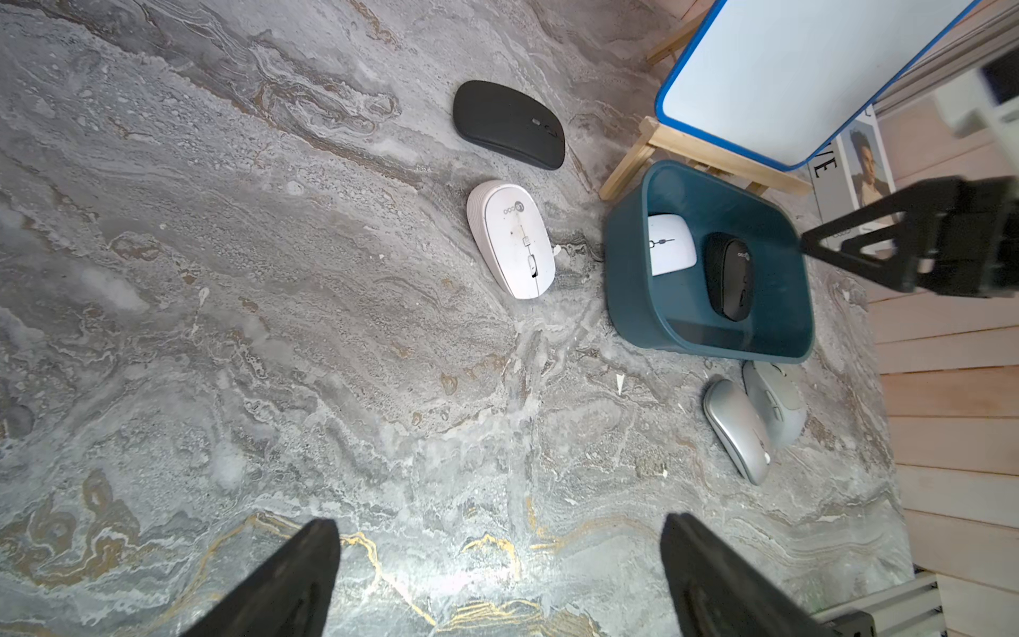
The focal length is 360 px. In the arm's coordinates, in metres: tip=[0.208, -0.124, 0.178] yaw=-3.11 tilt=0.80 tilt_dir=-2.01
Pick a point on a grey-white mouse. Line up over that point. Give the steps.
Grey-white mouse: pixel (734, 419)
Where the gripper would land: (397, 457)
Offset right in the image: about 0.337 m
Offset up in the image: about 0.020 m
Image right, in the arm's axes = (cos(yaw), sin(yaw)) = (cos(-3.11), sin(-3.11)) = (-1.000, -0.032)
Image up, in the arm's axes = (-sin(yaw), cos(yaw)) = (0.032, -1.000)
Move = offset right * image right + offset up * image up = 0.337 * (-1.000, -0.032) + 0.020 * (0.032, -1.000) = (-0.336, -0.031) m
Goal = tip + move = (0.208, -0.124) + (-0.336, -0.031) = (-0.128, -0.155) m
Distance to move = sqrt((-0.336)^2 + (-0.031)^2) = 0.337 m
Lined up to begin with (within 0.02 m)? 0.337 >= 0.02, so no
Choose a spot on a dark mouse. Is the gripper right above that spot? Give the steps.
Dark mouse: pixel (507, 122)
Where the gripper would land: (397, 457)
Offset right in the image: about 0.074 m
Offset up in the image: about 0.258 m
Image right, in the arm's axes = (cos(yaw), sin(yaw)) = (cos(-3.11), sin(-3.11)) = (-1.000, -0.032)
Image up, in the arm's axes = (-sin(yaw), cos(yaw)) = (0.032, -1.000)
Move = offset right * image right + offset up * image up = 0.074 * (-1.000, -0.032) + 0.258 * (0.032, -1.000) = (-0.066, -0.260) m
Goal = tip + move = (0.208, -0.124) + (-0.066, -0.260) = (0.142, -0.384) m
Distance to move = sqrt((-0.066)^2 + (-0.260)^2) = 0.268 m
Lined up (within 0.02 m)? 0.268 >= 0.02, so no
